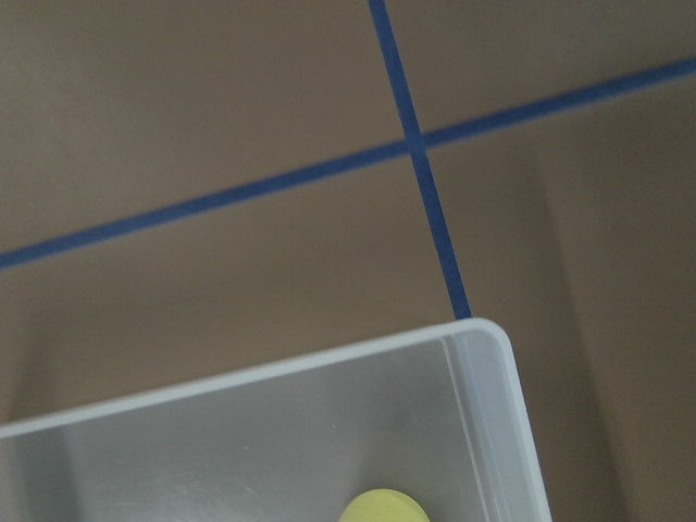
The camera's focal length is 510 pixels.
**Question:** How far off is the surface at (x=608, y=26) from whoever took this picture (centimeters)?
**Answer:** 31.4 centimeters

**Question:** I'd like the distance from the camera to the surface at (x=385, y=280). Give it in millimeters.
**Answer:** 318 millimeters

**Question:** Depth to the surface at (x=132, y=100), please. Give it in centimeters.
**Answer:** 33.0 centimeters

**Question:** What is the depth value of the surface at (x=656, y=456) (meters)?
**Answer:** 0.305 meters

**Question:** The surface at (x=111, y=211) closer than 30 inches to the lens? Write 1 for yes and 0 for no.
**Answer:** 1

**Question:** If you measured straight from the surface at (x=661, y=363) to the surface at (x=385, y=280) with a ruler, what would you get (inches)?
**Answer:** 6.9 inches

